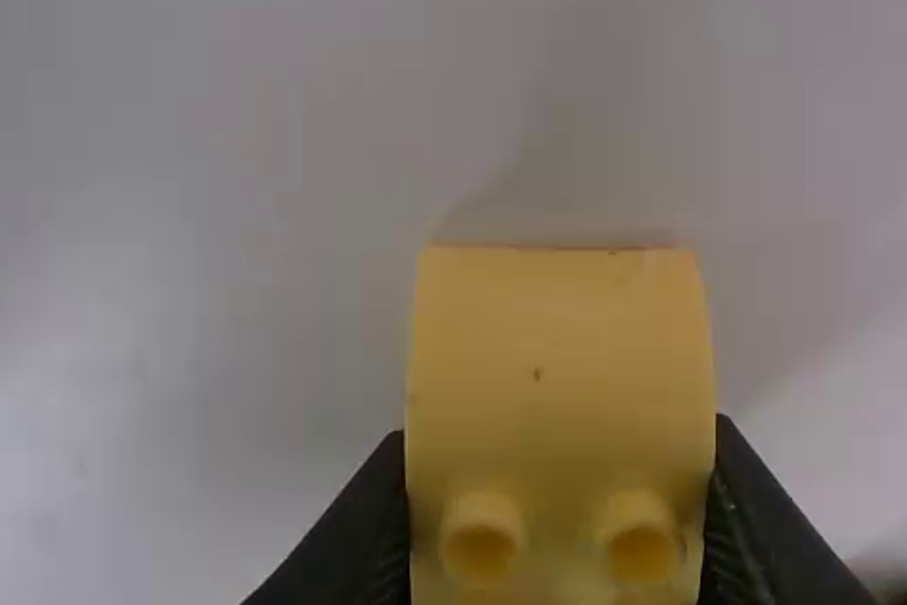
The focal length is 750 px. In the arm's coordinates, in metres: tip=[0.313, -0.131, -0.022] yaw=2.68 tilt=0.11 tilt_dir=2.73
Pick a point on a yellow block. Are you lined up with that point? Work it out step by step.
Yellow block: at (559, 355)
Spot straight below the gripper: (536, 470)
Error right in the image ≈ 0.001 m
Error up in the image ≈ 0.024 m
Image right, in the arm's axes = (cos(yaw), sin(yaw)) = (cos(2.68), sin(2.68)) = (-0.895, 0.445)
Image up, in the arm's axes = (-sin(yaw), cos(yaw)) = (-0.445, -0.895)
Move = error right × image right + error up × image up = 0.001 × (-0.895, 0.445) + 0.024 × (-0.445, -0.895) = (-0.012, -0.021) m
Target = tip + move = (0.313, -0.131) + (-0.012, -0.021) = (0.301, -0.152) m
Distance to move = √((-0.012)² + (-0.021)²) = 0.024 m
Lined up (within 0.02 m)? 0.024 ≥ 0.02, so no
